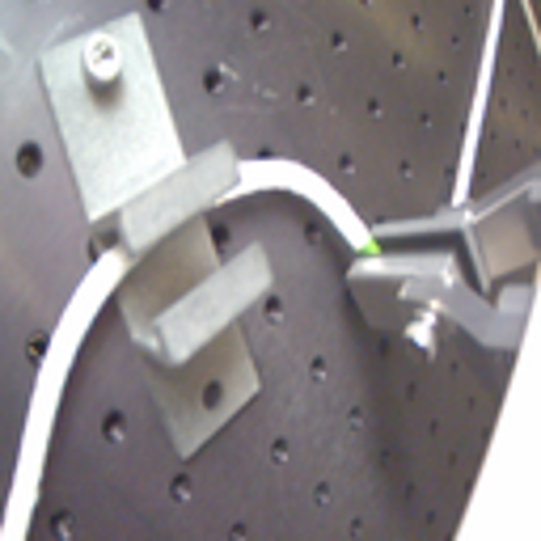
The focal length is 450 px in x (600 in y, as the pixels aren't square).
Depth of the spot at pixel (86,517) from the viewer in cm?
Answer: approx. 10.1 centimeters
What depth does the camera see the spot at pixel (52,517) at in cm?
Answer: approx. 9.9 centimeters
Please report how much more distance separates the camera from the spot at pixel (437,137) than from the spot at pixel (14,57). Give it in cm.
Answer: approx. 9.8 centimeters
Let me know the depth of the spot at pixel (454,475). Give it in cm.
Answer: approx. 20.3 centimeters
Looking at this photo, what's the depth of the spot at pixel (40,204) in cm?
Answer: approx. 9.5 centimeters
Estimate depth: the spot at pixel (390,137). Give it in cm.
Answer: approx. 16.7 centimeters
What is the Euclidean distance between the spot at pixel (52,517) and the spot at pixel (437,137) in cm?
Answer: approx. 18.4 centimeters
